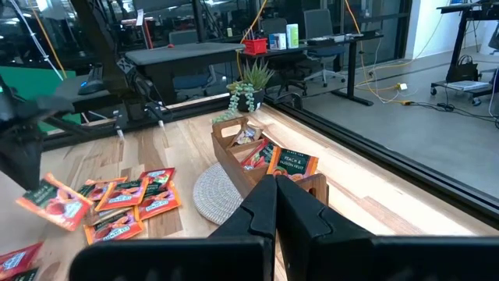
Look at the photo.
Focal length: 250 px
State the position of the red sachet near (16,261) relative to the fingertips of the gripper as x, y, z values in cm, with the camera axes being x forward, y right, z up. 19.5, -30.1, -12.7
